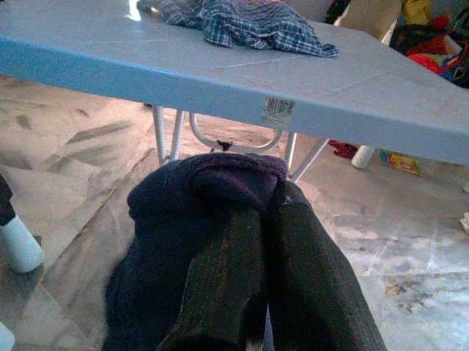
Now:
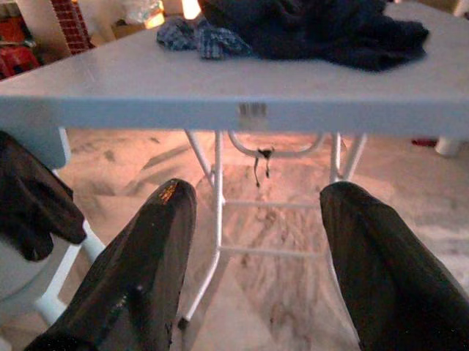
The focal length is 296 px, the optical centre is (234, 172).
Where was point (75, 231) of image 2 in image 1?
[4, 210]
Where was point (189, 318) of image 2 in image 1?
hidden
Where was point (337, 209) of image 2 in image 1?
on the gripper
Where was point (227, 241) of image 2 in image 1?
hidden
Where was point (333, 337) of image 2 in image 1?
hidden
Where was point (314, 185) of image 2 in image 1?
hidden
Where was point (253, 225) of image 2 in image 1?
hidden
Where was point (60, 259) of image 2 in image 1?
out of view
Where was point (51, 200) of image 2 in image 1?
out of view
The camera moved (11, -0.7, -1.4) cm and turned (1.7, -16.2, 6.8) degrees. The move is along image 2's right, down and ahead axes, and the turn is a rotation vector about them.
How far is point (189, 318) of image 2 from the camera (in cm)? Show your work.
Same point in image 1: hidden, so can't triangulate
Estimated depth ≈ 84.4 cm
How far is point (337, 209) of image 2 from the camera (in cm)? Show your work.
Same point in image 1: it moves with the camera, so can't triangulate
Estimated depth ≈ 9.0 cm
